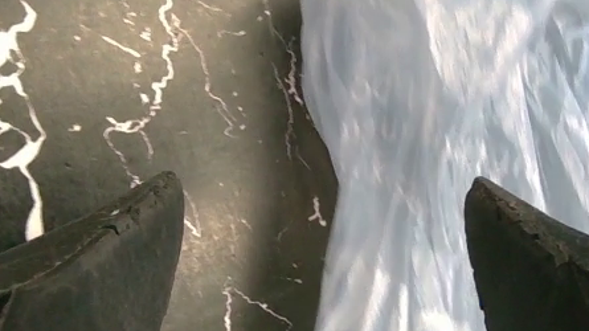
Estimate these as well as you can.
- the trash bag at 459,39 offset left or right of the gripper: right: 0.055 m
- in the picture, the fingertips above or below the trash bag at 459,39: below
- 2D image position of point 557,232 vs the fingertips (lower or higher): lower
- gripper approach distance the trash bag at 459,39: 0.094 m
